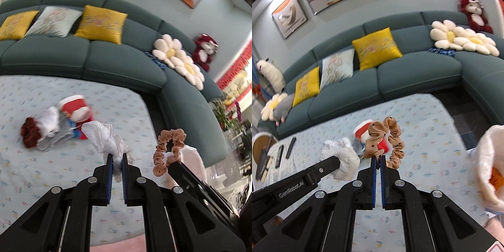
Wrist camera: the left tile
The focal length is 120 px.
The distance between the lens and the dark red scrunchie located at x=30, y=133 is twenty-two centimetres.
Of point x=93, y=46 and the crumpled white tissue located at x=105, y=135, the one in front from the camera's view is the crumpled white tissue located at x=105, y=135.
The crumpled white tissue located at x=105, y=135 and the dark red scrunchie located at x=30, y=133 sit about twenty-three centimetres from each other.
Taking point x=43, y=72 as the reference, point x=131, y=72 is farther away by twenty-two centimetres.
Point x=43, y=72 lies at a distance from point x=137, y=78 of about seventy-one centimetres.
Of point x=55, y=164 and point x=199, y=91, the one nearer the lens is point x=55, y=164.
